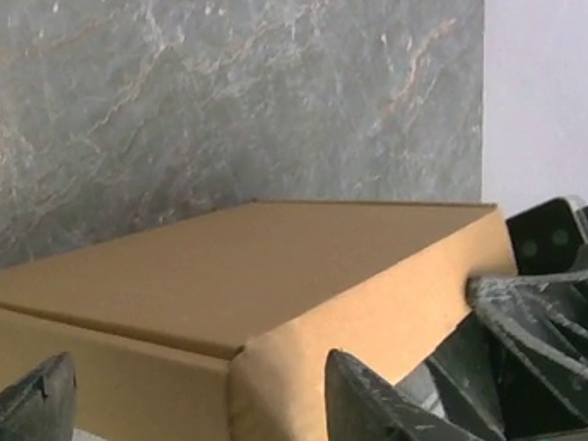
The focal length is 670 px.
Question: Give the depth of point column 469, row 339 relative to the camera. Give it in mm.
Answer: About 300 mm.

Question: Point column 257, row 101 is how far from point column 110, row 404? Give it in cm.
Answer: About 23.7 cm.

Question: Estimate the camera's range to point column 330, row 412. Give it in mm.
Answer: About 142 mm.

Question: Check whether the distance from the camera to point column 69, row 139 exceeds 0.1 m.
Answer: Yes.

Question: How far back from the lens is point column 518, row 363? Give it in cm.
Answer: About 31.4 cm.

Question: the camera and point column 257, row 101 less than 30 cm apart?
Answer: No.

